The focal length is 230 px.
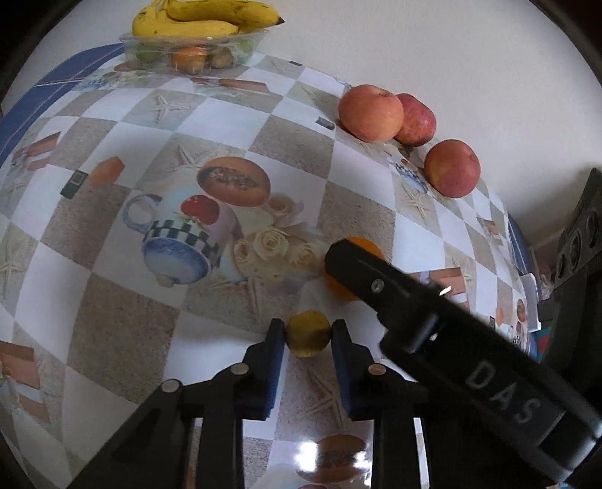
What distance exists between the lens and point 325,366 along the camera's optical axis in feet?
0.43

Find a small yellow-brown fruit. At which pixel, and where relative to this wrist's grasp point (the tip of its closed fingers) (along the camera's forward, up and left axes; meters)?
[307, 333], offset (-0.015, -0.001, -0.002)

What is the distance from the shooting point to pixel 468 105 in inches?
9.69

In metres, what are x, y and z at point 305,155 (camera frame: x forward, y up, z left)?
(0.177, 0.091, 0.000)

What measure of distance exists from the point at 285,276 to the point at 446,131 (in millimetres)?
403

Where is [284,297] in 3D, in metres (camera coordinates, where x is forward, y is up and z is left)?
(0.137, -0.020, 0.013)

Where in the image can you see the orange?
[339,289]

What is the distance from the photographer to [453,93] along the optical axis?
24.0cm

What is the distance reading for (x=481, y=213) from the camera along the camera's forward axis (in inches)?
12.09

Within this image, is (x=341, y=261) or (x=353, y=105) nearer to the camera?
(x=341, y=261)

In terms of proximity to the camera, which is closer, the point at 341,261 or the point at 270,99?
the point at 341,261

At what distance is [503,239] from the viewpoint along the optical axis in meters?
0.32

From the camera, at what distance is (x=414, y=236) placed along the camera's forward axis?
0.629 feet

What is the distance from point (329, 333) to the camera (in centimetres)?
11.9

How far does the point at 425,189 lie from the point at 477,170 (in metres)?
0.08

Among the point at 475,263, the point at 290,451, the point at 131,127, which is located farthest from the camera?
the point at 475,263

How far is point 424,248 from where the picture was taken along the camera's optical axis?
0.19 metres

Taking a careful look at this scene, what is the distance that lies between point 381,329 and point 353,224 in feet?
0.27

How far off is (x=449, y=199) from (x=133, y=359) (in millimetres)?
363

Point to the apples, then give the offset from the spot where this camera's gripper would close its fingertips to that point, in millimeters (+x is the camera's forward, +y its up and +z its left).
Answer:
(406,131), offset (109, 206, -130)
